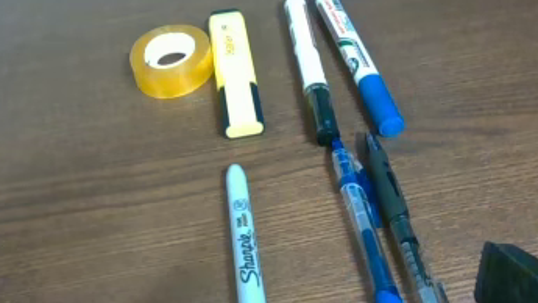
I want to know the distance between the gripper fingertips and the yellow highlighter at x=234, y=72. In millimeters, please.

231 millimeters

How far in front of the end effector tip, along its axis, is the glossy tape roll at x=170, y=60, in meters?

0.249 meters

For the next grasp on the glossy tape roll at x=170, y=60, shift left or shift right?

Left

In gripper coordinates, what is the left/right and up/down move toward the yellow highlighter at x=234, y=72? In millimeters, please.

Left by 3 millimeters and down by 57 millimeters

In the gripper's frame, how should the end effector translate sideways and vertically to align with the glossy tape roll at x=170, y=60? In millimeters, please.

Left by 47 millimeters and down by 58 millimeters

